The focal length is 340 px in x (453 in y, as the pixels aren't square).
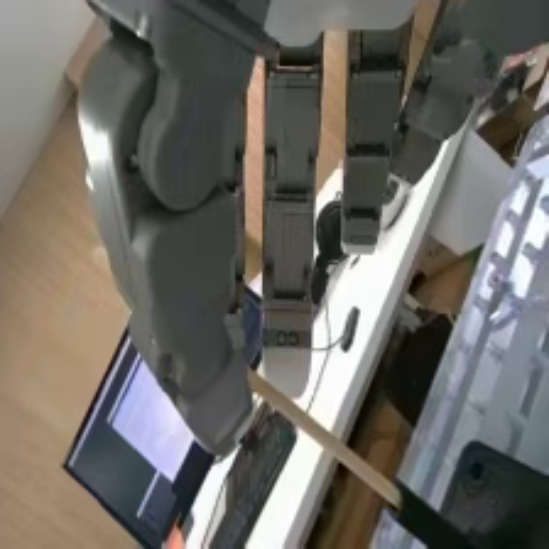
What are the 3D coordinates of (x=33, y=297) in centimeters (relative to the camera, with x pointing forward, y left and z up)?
(232.5, 171.1, -13.0)

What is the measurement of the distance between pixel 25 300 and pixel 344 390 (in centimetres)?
259.3

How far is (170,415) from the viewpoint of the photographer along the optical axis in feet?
2.716

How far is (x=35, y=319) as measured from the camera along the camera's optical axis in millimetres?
2312

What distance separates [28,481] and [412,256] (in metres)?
2.737

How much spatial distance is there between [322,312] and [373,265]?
212 millimetres

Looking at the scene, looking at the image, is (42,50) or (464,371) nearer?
(464,371)

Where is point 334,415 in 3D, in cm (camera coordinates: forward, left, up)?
(50.0, -8.4, -16.0)

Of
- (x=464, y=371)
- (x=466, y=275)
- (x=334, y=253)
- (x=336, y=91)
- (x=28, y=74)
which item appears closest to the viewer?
(x=464, y=371)

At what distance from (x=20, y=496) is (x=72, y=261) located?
1.212m

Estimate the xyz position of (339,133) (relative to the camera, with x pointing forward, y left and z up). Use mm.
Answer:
(2645, -484, 830)

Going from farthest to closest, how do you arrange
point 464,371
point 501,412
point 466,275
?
point 466,275 → point 464,371 → point 501,412

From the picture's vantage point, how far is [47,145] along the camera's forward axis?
242.6 centimetres

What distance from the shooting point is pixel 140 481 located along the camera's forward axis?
821 mm

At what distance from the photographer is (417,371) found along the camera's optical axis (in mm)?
822

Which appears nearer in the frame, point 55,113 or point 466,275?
point 466,275

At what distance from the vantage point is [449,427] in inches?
7.72

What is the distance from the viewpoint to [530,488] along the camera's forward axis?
0.420 feet

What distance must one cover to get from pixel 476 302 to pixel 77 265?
2.674 meters

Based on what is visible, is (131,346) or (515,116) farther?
(515,116)

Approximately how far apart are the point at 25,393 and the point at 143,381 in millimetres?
2020

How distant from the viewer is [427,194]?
1.774 ft

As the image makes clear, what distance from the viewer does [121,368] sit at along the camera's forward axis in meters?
0.845
